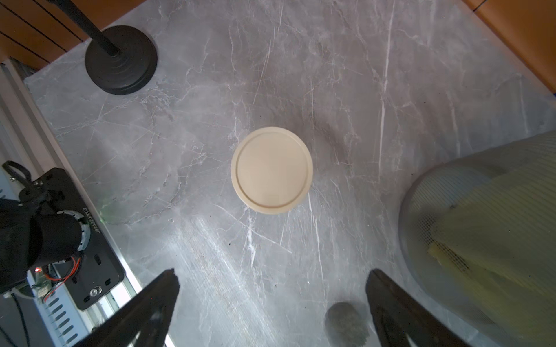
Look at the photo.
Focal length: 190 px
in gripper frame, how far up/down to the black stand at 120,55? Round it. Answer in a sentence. The gripper's vertical error to the black stand at 120,55, expressed in its own frame, is 10 cm up.
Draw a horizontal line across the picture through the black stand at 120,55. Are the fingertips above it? No.
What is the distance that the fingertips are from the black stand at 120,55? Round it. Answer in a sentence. The black stand at 120,55 lies roughly 41 cm from the fingertips.
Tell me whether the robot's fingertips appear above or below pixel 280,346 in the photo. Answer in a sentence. In the photo, the robot's fingertips are above pixel 280,346.
